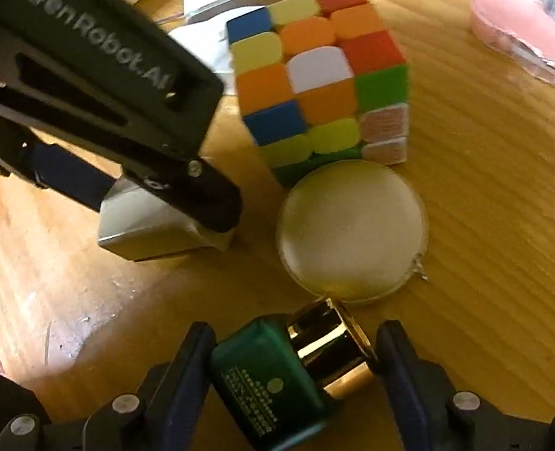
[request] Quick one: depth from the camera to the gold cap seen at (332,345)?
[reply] 9.6 centimetres
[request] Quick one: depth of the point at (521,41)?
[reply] 13.5 centimetres
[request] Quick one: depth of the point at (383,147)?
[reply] 13.3 centimetres
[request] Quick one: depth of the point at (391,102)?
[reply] 11.2 centimetres
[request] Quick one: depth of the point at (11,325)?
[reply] 18.3 centimetres
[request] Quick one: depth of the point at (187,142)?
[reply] 7.6 centimetres
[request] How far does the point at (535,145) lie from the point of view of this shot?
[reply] 13.1 centimetres
